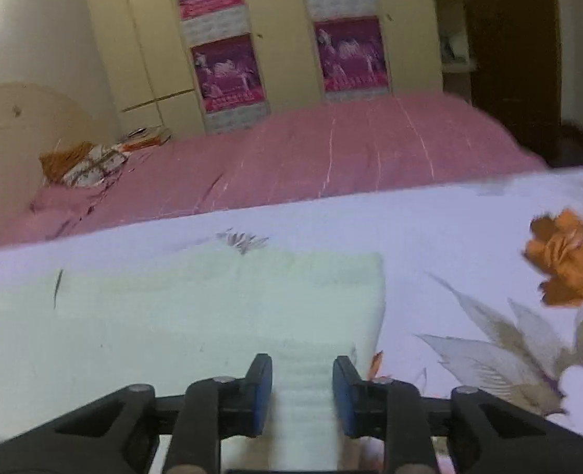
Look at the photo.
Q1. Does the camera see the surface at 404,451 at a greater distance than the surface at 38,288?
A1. no

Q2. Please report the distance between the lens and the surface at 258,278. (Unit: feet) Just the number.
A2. 0.8

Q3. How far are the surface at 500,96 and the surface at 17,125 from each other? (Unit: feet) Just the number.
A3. 10.1

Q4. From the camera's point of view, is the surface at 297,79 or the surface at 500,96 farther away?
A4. surface at 500,96

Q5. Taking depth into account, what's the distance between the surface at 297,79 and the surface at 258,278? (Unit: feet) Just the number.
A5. 7.0

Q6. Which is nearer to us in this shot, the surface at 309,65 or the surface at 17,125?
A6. surface at 17,125

